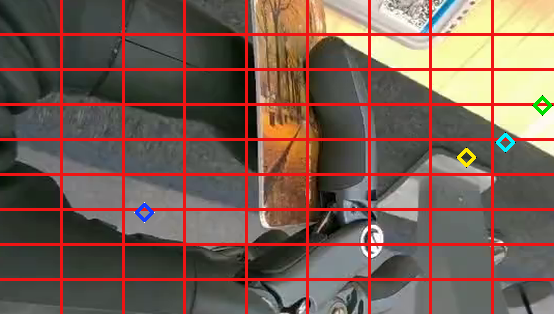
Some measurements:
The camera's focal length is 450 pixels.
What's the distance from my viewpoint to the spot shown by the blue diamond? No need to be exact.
1.6 metres.
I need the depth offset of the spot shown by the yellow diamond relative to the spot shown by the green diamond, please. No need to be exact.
1.1 metres.
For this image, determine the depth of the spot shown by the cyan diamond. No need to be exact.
1.3 metres.
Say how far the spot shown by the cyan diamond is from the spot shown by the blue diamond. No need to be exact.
1.2 metres.
